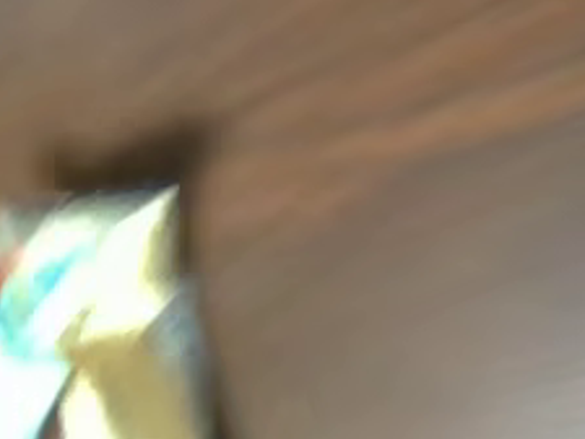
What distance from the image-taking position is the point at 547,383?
0.321m

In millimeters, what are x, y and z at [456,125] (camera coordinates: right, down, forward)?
(62, -36, 328)

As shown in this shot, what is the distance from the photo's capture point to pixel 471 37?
1.049 feet

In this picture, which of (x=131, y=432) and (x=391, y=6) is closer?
(x=391, y=6)

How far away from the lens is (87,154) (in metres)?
0.447

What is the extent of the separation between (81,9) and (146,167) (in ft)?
0.314

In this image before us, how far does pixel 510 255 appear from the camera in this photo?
12.71 inches

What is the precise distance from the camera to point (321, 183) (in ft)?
1.200

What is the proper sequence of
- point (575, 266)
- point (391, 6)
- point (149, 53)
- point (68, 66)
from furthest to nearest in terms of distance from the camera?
1. point (68, 66)
2. point (149, 53)
3. point (391, 6)
4. point (575, 266)

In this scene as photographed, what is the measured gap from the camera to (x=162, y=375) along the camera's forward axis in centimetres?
39.5

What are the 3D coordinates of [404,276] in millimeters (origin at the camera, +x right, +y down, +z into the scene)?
(44, 22, 348)

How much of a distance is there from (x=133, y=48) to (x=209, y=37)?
0.165 feet

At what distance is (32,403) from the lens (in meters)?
0.457

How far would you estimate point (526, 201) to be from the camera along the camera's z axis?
317 mm

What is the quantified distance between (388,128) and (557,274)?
8.5 centimetres

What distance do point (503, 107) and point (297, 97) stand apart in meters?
0.091

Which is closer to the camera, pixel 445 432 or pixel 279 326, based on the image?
pixel 445 432

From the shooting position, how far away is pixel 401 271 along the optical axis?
0.349 metres

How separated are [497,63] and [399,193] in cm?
6.5

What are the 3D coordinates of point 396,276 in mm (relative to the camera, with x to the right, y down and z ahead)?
(41, 23, 351)

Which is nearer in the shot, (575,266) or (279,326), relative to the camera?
(575,266)

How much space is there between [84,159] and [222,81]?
10.5 cm

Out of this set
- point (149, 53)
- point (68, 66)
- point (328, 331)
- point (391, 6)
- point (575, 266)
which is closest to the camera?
point (575, 266)
